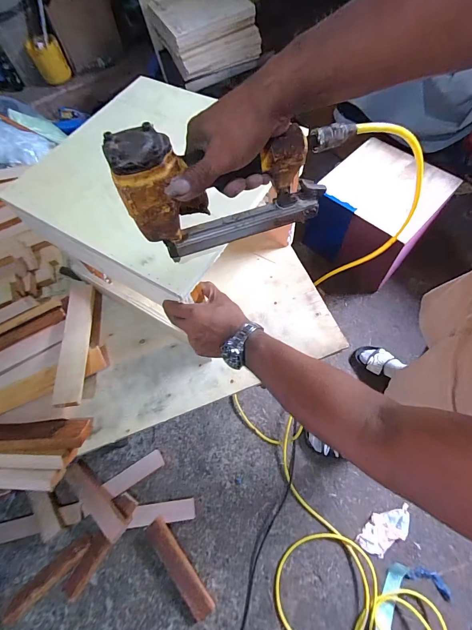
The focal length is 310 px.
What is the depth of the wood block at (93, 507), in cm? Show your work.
Edge pixels: (68, 468), (122, 534)
Physical span: about 29.5 cm
Apparent span = sqrt((122 - 68)^2 + (534 - 468)^2) = 85 px
Depth = focal length * physical span / apparent span = 310 * 29.5 / 85 = 107.6 cm
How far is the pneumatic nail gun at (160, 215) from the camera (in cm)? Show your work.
Edge pixels: (116, 189), (324, 189)
Physical span: about 23.6 cm
Apparent span = 324 - 116 = 208 px
Depth = focal length * physical span / apparent span = 310 * 23.6 / 208 = 35.2 cm
